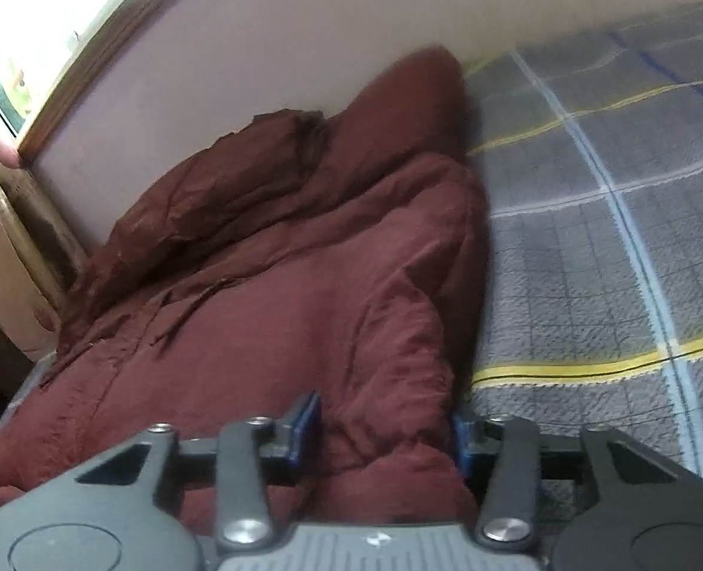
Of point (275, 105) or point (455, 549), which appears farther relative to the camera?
point (275, 105)

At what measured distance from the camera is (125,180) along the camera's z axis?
2.651 feet

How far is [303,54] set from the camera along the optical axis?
23.14 inches

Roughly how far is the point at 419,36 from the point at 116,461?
60.7 centimetres

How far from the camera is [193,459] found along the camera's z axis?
0.286 ft

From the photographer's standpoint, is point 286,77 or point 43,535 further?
point 286,77

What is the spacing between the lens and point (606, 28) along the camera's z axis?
425mm

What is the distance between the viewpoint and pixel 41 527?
4.8cm

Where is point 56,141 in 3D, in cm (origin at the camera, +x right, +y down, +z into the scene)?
(-65.8, -32.1, 78.4)

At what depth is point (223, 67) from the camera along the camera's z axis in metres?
0.625

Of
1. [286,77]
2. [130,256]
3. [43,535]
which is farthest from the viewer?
[286,77]

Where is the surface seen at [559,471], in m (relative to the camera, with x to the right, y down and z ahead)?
(0.044, 0.039, 0.080)

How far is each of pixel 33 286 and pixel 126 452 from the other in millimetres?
982

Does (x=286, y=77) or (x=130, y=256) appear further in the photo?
(x=286, y=77)

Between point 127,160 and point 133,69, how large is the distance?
189 mm

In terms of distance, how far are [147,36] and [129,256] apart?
431mm

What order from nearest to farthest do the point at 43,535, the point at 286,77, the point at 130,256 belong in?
the point at 43,535 < the point at 130,256 < the point at 286,77

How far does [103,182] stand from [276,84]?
0.464 meters

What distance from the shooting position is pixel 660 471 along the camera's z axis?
0.062m

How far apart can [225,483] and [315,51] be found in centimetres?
63.6

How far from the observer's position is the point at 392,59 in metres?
0.565

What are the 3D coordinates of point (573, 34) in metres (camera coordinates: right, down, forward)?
(0.275, -0.329, 0.452)

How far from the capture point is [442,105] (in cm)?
33.9
